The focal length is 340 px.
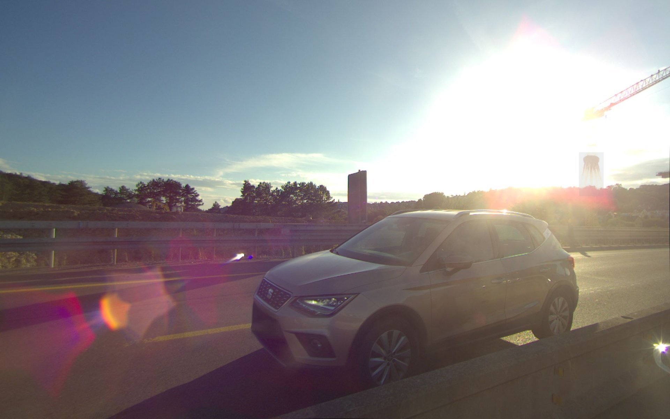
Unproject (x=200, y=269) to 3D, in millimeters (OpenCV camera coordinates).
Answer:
(-3310, 1321, 8302)

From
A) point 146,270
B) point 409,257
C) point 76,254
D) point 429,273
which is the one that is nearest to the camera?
point 429,273

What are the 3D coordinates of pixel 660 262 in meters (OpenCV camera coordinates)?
(10.71, 1.59, 11.39)

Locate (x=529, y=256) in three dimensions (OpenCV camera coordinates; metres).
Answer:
(2.19, 0.49, 3.92)

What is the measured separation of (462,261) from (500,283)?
481 millimetres

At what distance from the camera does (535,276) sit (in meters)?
3.79

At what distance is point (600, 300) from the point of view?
5997 millimetres

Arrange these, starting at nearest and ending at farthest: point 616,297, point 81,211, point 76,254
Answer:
point 616,297 → point 76,254 → point 81,211

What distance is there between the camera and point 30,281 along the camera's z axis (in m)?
6.72

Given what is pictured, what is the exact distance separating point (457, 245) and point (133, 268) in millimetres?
7523

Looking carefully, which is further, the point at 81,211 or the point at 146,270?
the point at 81,211

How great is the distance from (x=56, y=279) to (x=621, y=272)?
13.3 m

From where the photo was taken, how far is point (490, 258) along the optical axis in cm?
340

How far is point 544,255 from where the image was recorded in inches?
157

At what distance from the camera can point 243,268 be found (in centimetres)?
848

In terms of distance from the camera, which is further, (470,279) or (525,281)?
(525,281)

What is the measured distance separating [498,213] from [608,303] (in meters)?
3.71

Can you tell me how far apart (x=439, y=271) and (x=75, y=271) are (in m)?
8.26

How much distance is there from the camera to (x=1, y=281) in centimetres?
648

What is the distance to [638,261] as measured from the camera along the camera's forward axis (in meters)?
11.6

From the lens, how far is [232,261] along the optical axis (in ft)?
31.8

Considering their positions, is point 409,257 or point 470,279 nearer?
point 470,279

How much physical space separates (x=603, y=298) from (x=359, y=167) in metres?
8.93
